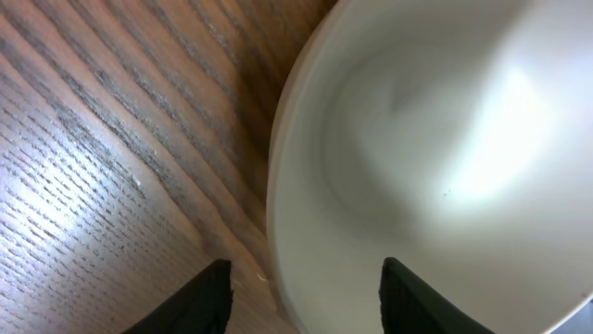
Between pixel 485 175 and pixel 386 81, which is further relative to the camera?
pixel 485 175

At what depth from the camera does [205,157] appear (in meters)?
0.129

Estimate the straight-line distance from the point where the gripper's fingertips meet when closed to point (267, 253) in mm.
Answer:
63

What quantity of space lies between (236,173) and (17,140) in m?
0.080

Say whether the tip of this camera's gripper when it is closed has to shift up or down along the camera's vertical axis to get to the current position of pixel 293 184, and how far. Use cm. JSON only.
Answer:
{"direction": "up", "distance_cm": 2.6}

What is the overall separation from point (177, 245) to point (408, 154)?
0.123 m

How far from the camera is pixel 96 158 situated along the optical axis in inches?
4.60

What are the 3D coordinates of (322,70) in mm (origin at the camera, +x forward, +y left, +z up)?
(128, -10, 41)

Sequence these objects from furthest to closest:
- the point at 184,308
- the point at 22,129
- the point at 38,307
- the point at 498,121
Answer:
the point at 498,121, the point at 38,307, the point at 22,129, the point at 184,308

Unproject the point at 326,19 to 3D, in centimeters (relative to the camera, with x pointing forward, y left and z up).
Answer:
(12.2, -1.1, 6.1)

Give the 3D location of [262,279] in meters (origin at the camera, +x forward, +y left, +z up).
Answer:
(0.159, 0.019, -0.059)

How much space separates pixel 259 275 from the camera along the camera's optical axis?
0.158 m

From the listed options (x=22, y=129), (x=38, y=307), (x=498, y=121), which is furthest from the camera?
(x=498, y=121)

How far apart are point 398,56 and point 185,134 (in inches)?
3.97

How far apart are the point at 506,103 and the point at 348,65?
9.1 centimetres

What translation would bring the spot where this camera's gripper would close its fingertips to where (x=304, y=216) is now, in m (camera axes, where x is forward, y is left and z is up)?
(0.051, -0.004, 0.010)

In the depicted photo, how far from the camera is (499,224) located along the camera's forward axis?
16.5cm

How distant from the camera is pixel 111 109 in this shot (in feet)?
0.369

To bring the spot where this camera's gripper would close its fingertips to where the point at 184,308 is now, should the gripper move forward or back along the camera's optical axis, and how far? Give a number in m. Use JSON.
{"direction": "back", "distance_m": 0.028}

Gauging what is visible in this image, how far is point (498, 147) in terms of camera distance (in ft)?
0.540

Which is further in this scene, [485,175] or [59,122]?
[485,175]

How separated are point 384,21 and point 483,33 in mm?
55

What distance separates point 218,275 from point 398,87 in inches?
4.50

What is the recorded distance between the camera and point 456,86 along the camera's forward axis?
152 millimetres

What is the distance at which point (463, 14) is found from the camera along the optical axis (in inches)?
5.52

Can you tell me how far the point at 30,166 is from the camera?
0.365 ft

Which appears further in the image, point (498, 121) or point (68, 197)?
point (498, 121)
